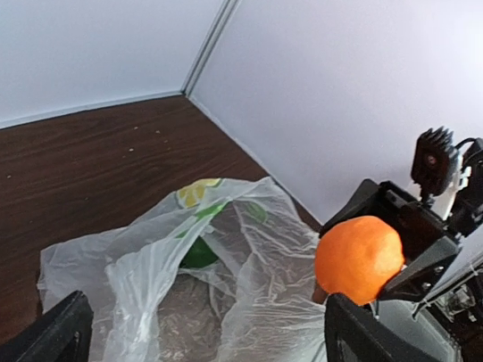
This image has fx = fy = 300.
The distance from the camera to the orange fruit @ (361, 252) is 19 cm.
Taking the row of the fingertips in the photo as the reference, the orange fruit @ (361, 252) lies above it.
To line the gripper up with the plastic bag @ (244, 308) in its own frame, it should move 5 cm right and 27 cm down.
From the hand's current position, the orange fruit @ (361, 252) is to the right.
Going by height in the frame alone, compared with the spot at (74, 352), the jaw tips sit higher.
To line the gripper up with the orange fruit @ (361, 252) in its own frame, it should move 11 cm right and 5 cm down.
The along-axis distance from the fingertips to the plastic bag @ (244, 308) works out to 21 cm.
